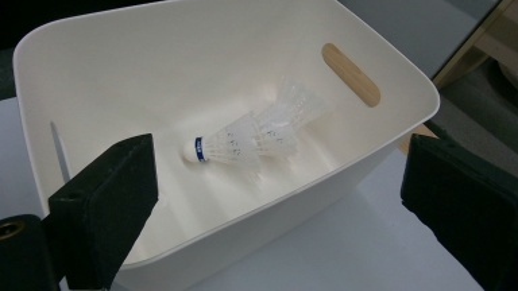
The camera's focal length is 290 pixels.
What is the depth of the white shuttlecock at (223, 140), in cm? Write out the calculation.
Physical size ≈ 6.4 cm
Edge pixels: (193, 140), (255, 140)
Size in pixels = 255 - 193 = 62 px
Depth = focal length × physical size / size in pixels = 290 × 6.4 / 62 = 29.9 cm
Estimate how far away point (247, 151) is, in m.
0.287
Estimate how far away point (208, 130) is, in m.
0.335
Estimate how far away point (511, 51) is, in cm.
106.0
